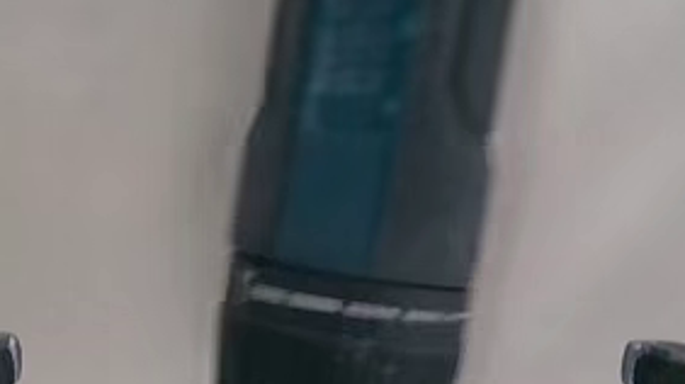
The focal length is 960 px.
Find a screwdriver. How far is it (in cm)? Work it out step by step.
Position in the image: (358, 212)
Opposite edges: (236, 213), (476, 252)
Size in pixels = √((476 − 236)² + (252 − 213)²) = 243 px
Actual size ≈ 3.7 cm
Depth = focal length × actual size / size in pixels = 960 × 3.7 / 243 = 14.6 cm
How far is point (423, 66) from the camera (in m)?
0.139
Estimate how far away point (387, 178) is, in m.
0.140
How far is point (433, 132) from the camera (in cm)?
14.1
